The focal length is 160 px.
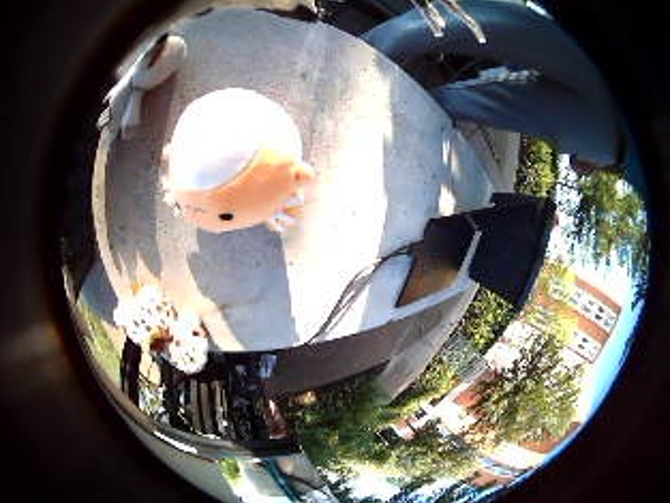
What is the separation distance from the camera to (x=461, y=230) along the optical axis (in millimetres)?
393

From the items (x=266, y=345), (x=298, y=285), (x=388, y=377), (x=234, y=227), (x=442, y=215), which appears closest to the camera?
(x=234, y=227)

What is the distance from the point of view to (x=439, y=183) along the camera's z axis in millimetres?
294

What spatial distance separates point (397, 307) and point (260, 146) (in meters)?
0.428

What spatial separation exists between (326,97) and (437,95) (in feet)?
1.509

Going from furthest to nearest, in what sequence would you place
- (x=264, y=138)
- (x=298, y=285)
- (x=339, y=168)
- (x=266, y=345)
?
1. (x=266, y=345)
2. (x=298, y=285)
3. (x=339, y=168)
4. (x=264, y=138)

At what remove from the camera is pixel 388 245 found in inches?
11.53

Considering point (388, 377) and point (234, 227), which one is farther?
point (388, 377)

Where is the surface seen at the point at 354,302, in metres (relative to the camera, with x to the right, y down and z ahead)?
(0.038, 0.107, 0.327)

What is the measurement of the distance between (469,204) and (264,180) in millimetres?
576

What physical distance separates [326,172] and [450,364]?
4962 mm

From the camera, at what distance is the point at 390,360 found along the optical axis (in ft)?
6.122

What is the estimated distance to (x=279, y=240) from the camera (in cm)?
20.8

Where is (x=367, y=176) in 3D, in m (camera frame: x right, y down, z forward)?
(0.046, -0.111, 0.220)

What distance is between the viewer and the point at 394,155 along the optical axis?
0.223 metres

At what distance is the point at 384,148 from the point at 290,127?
17.9cm

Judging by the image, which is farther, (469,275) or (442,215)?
(469,275)

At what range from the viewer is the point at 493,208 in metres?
0.182

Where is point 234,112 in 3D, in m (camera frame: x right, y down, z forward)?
(-0.065, -0.081, 0.066)

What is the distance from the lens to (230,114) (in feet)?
0.215

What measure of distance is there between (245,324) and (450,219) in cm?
42.5

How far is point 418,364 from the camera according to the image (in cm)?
277.2

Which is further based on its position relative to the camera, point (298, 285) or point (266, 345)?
point (266, 345)
